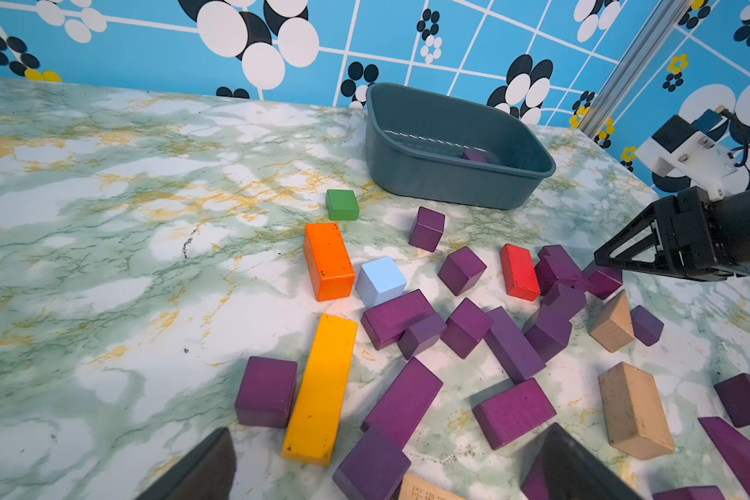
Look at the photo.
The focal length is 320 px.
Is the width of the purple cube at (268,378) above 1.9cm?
yep
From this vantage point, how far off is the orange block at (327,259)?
roughly 25.9cm
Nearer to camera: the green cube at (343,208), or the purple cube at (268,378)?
the purple cube
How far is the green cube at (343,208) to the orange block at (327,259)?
roughly 8.7cm
